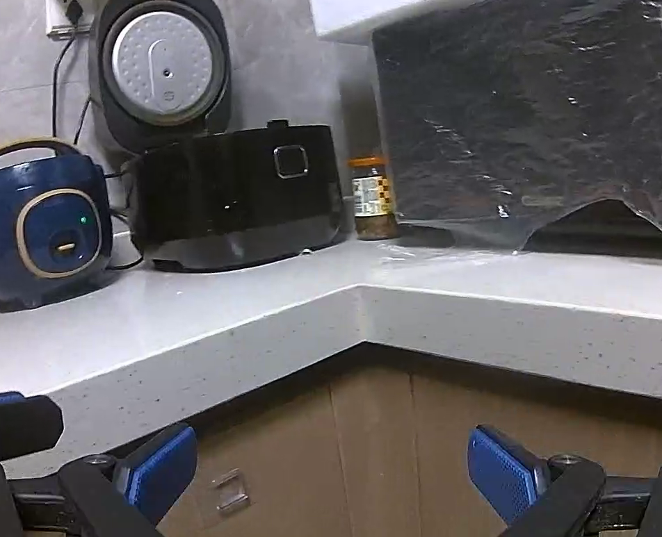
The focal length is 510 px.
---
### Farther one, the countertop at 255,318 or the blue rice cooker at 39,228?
the blue rice cooker

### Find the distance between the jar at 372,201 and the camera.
76.1 centimeters

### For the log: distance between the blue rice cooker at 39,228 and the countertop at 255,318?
37.7 centimeters

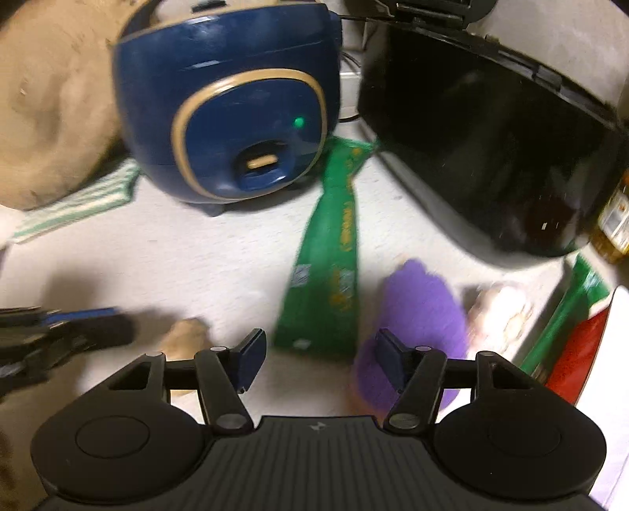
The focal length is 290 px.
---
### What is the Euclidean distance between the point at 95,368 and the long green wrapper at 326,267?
21.5 centimeters

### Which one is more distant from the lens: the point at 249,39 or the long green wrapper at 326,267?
the long green wrapper at 326,267

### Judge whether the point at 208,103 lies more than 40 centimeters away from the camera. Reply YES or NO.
NO

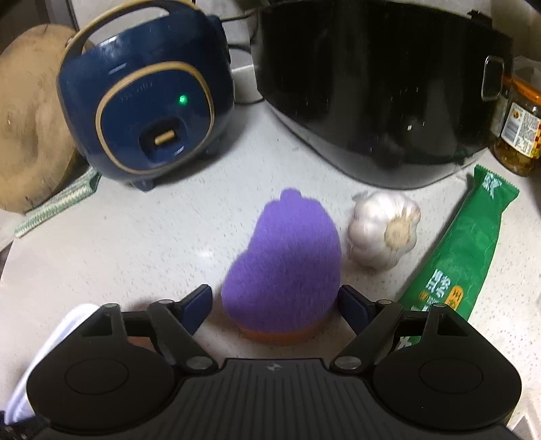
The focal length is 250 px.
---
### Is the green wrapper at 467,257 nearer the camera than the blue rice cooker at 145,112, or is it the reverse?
the green wrapper

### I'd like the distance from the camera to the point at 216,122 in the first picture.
97.0 centimeters

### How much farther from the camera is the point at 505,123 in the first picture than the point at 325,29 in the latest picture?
37.2 centimeters

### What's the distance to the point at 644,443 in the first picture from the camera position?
31.8 centimeters

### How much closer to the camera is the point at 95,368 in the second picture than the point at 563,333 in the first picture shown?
16.0 centimeters

